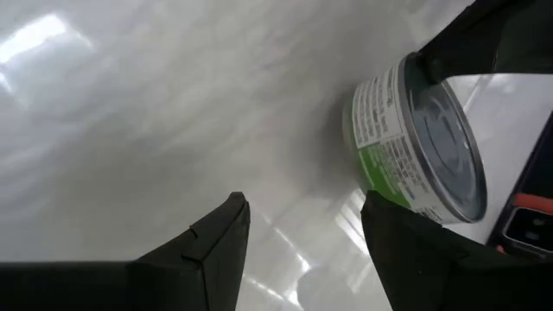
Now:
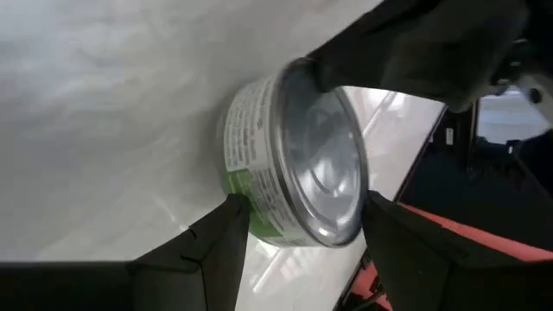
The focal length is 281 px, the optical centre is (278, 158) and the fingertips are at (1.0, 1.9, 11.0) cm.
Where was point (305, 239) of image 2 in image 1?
[436, 209]
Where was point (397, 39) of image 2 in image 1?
[508, 23]
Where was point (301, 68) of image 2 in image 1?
[413, 62]
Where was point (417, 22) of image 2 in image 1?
[525, 5]
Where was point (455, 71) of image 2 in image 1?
out of view
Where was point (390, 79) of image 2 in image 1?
[503, 62]
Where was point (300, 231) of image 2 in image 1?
[433, 198]
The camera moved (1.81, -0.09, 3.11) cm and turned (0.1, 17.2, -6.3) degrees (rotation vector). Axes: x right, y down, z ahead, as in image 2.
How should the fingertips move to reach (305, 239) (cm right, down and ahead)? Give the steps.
In image 1: (436, 209)
Lens distortion: small, but the parallax is too slight for a reliable depth
Depth by eye ~ 11.1 cm
Right of the camera = (x - centre x) * depth / focal length = (305 - 278) * 11.1 / 281 = 1.1 cm
Down from the camera = (y - centre y) * depth / focal length = (239 - 158) * 11.1 / 281 = 3.2 cm
Offset = (right, down, depth) - fingertips = (1.1, 3.2, 11.1) - (1.0, 1.9, 11.0) = (0.1, 1.3, 0.1) cm
Between the fingers? maybe
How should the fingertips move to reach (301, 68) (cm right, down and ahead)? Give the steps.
In image 1: (413, 62)
Lens distortion: small, but the parallax is too slight for a reliable depth
Depth by eye ~ 12.9 cm
Right of the camera = (x - centre x) * depth / focal length = (301 - 278) * 12.9 / 281 = 1.1 cm
Down from the camera = (y - centre y) * depth / focal length = (68 - 158) * 12.9 / 281 = -4.1 cm
Offset = (right, down, depth) - fingertips = (1.1, -4.1, 12.9) - (1.0, 1.9, 11.0) = (0.1, -6.0, 1.9) cm
Between the fingers? no
